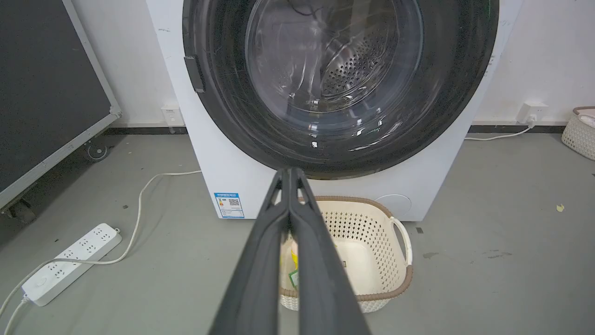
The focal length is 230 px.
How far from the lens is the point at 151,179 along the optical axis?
91.6cm

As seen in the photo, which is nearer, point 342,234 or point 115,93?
point 342,234

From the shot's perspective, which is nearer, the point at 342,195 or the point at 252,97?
the point at 252,97

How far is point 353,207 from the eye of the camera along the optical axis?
1.917ft

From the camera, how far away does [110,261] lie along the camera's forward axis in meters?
0.634

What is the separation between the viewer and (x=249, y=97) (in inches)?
17.41

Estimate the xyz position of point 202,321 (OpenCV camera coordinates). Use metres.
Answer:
(-0.208, 0.364, 0.508)

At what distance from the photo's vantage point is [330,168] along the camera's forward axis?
485 millimetres

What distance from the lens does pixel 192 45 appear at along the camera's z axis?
366mm

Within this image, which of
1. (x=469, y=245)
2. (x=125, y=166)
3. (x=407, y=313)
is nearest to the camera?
(x=407, y=313)

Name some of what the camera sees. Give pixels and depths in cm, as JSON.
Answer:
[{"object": "door", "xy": [465, 69], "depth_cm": 35.0}]

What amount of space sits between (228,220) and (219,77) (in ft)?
1.575

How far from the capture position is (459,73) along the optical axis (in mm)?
354

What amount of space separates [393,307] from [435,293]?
11.3cm

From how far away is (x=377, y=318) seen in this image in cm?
49.6

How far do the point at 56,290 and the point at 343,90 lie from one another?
878 mm

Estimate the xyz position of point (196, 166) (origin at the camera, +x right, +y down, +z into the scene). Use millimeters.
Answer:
(-415, 21, 969)

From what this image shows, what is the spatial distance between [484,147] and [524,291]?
664 mm
